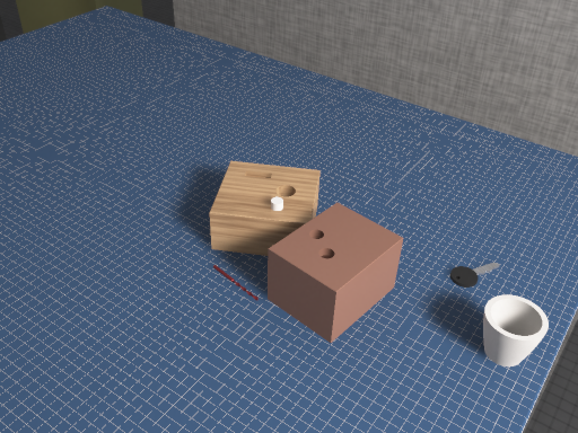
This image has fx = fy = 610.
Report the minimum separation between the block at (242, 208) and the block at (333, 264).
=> 0.8 cm
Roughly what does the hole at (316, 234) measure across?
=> 1.2 cm
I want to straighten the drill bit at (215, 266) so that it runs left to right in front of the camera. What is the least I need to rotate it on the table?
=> 45 degrees
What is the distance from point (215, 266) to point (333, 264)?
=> 12.7 cm
